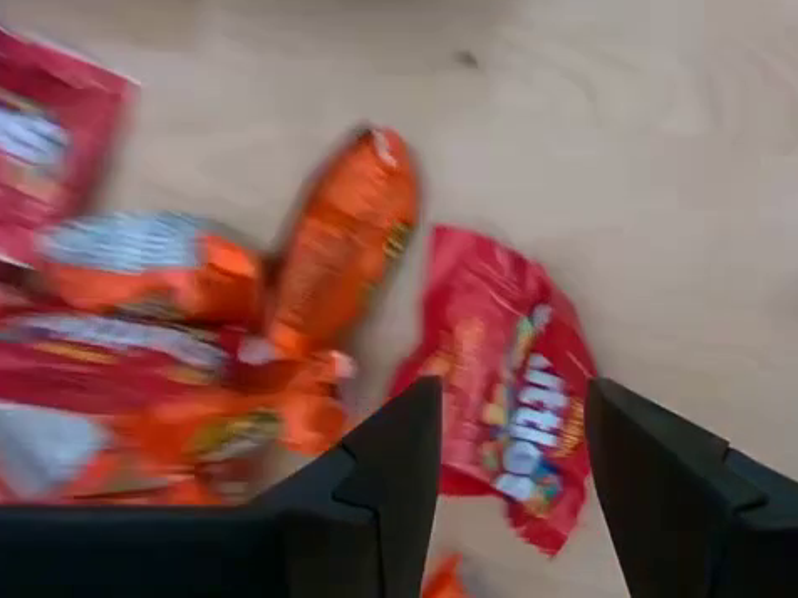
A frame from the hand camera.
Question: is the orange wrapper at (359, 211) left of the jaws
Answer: Yes.

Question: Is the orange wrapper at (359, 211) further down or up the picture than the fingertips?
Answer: Up.

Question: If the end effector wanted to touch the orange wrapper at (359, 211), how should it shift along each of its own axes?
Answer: 4.1 centimeters left, then 2.4 centimeters up, then 6.0 centimeters forward.

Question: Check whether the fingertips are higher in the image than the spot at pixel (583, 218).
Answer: No.

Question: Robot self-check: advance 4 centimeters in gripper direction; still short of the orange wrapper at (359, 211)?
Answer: Yes.

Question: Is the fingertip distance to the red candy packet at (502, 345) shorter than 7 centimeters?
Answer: Yes.

